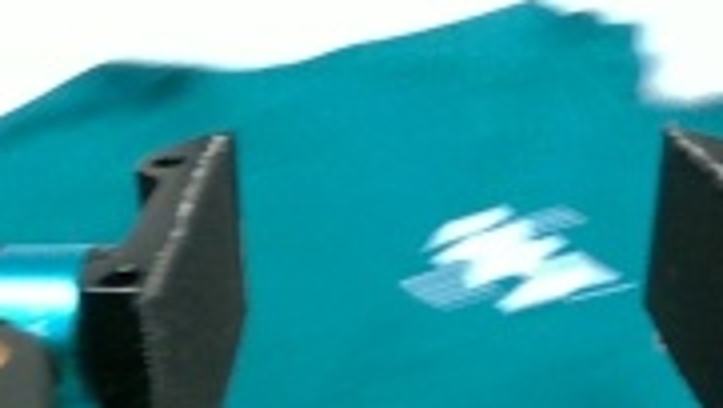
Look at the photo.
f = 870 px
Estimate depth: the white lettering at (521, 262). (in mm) about 309 mm
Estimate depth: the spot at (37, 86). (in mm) about 409 mm
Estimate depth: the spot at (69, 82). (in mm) about 392 mm
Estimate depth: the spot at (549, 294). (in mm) about 296 mm
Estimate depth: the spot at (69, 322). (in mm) about 82 mm
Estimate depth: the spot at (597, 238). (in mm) about 318 mm
